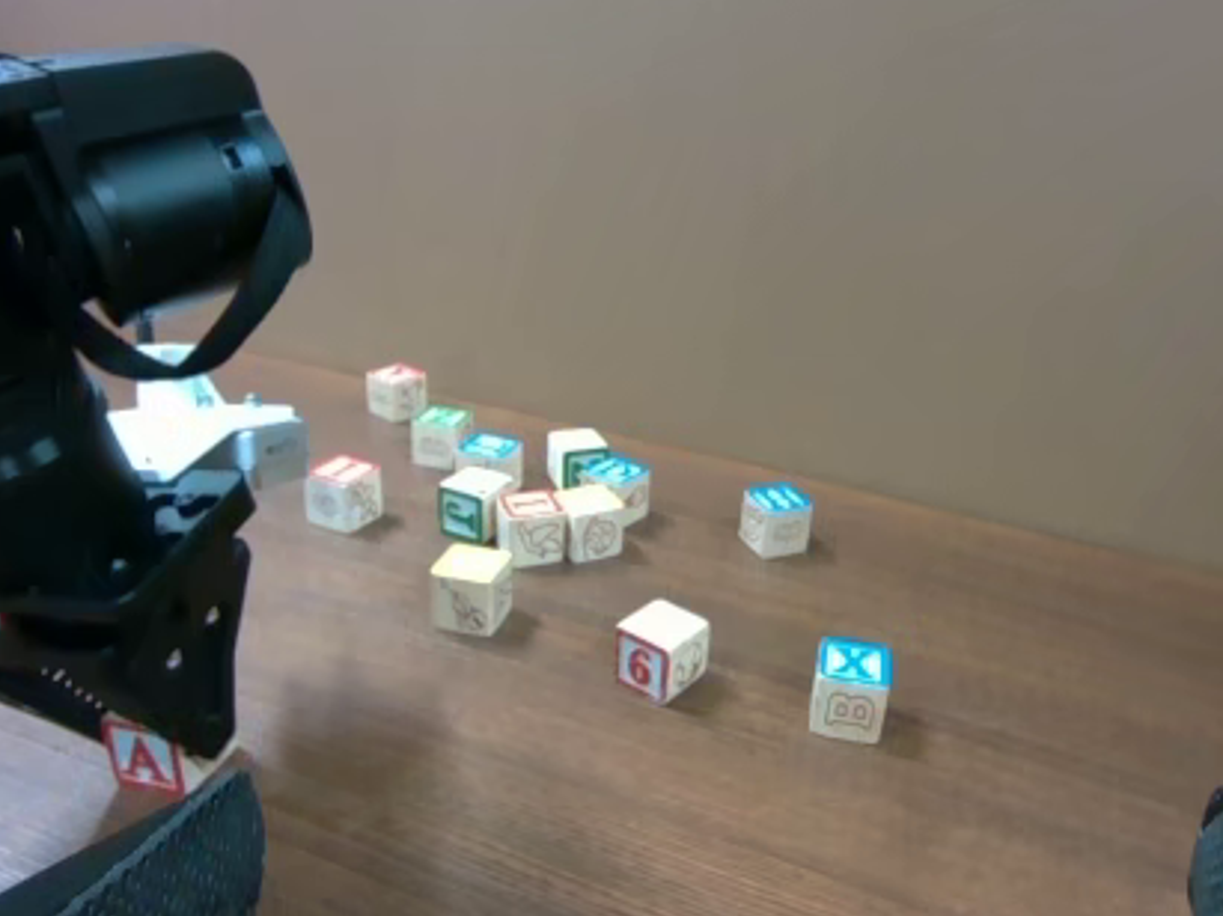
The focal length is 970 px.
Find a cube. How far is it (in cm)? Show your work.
Position in the image: (662, 631)
Opposite edges: (665, 602), (665, 703)
Size in the image = 703 - 602 = 101 px
Real size: about 4.4 cm
Distance from the camera = focal length * real size / size in the image = 970 * 4.4 / 101 = 42.3 cm
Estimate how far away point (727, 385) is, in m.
0.653
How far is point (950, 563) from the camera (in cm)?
56.0
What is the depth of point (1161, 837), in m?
0.371
